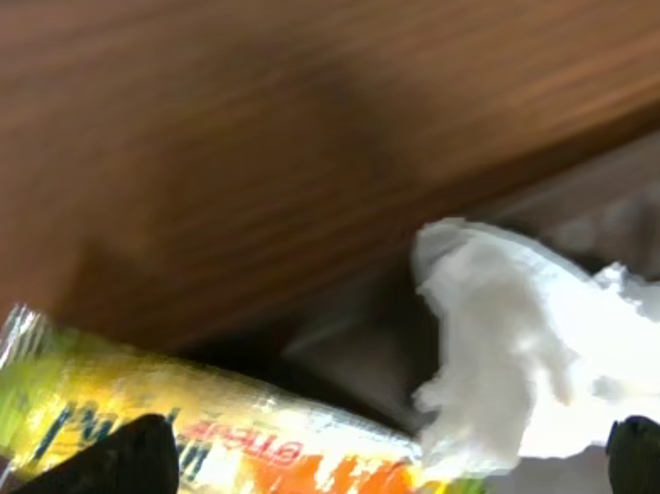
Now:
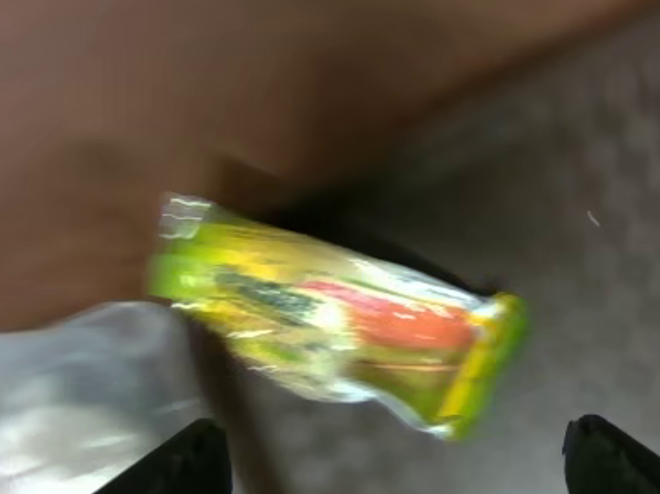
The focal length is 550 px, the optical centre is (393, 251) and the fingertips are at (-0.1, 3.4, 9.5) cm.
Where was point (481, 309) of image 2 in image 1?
[427, 464]
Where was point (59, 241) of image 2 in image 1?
out of view
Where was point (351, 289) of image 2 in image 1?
[254, 435]
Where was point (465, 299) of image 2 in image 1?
[407, 448]
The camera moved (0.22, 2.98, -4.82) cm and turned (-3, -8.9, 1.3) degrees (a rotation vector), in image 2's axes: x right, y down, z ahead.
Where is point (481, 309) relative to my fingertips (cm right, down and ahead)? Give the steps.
In image 1: (427, 464)
Lens distortion: small
Corrected for the turn = (427, 464) rotated by (3, 8.9, -1.3) degrees = (517, 434)
Parallax in y = 434 - 309 = 125 px
Pixels from centre = 434 - 251 = 183 px
Depth = (focal length * move down - pixels from centre * move ahead) / parallax = (550 * 2.98 - 183 * (-4.82)) / 125 = (1639 - (-882.06)) / 125 = 2521.06 / 125 = 20.2 cm
Right of the camera = (x - centre x) * depth / focal length = (481 - 393) * 20.2 / 550 = 3.2 cm
Down from the camera = (y - centre y) * depth / focal length = (309 - 251) * 20.2 / 550 = 2.1 cm
From the fingertips = (right, down, depth) - fingertips = (3.2, 2.1, 20.2) - (-0.1, 3.4, 9.5) = (3.3, -1.3, 10.7) cm
Is that point where the fingertips would close? no
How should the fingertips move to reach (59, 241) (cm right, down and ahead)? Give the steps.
In image 1: out of view, so can't triangulate
Depth: about 23.7 cm
Right of the camera = (x - centre x) * depth / focal length = (59 - 393) * 23.7 / 550 = -14.4 cm
Down from the camera = (y - centre y) * depth / focal length = (241 - 251) * 23.7 / 550 = -0.4 cm
From the fingertips = (right, down, depth) - fingertips = (-14.4, -0.4, 23.7) - (-0.1, 3.4, 9.5) = (-14.3, -3.8, 14.2) cm
Is that point where the fingertips would close? no
